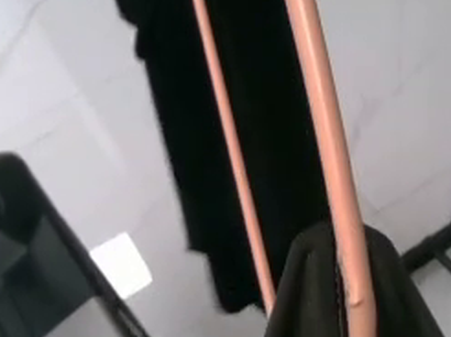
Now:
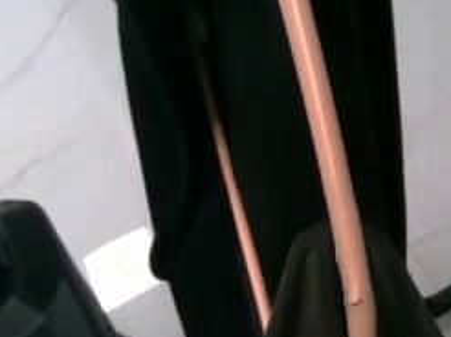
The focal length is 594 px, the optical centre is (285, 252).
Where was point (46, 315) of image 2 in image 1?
[29, 247]
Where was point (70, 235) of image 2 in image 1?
hidden
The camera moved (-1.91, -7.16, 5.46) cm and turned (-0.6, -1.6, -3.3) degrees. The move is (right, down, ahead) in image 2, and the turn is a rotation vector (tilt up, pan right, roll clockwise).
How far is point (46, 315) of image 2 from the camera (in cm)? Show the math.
In image 1: (29, 247)
Lens distortion: small
Without the rotation = (29, 247) rotated by (0.6, 1.6, 3.3) degrees = (49, 227)
Shift in y = 227 − 315 = -88 px
Pixels from centre = 227 − 252 = -25 px
Depth = (focal length × move down − pixels from centre × move ahead) ÷ shift = (594 × (-7.16) − (-25) × 5.46) ÷ (-88) = (-4253.04 − (-136.5)) ÷ (-88) = -4116.54 ÷ (-88) = 46.8 cm
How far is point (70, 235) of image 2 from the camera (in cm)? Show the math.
In image 1: hidden, so can't triangulate
Depth ≈ 130.0 cm
